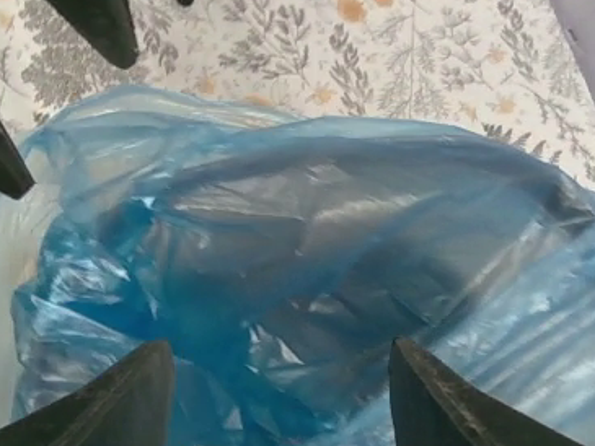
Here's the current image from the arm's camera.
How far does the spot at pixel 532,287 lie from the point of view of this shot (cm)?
26.2 centimeters
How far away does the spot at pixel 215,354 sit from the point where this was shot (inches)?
10.0 inches
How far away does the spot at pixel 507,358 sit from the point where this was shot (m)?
0.253 meters
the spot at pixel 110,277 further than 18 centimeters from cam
yes
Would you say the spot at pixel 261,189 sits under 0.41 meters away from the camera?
yes
